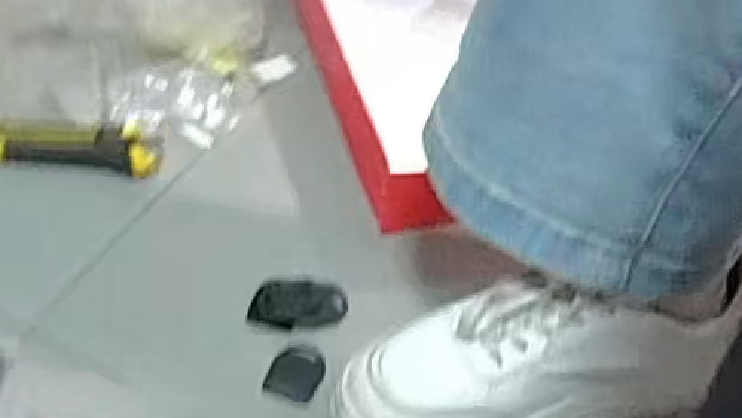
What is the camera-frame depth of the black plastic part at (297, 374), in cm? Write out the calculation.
Opposite edges: (308, 345), (286, 400)
True size parallel to the image plane ≈ 3.7 cm
Apparent size = √((308 - 286)² + (400 - 345)²) = 59 px
Focal length ≈ 860 px
Distance = focal length × true size / apparent size = 860 × 3.7 / 59 = 53.9 cm
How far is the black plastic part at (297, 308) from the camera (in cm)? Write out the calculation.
Opposite edges: (248, 306), (348, 306)
True size parallel to the image plane ≈ 6.5 cm
Apparent size = 348 - 248 = 100 px
Distance = focal length × true size / apparent size = 860 × 6.5 / 100 = 55.9 cm
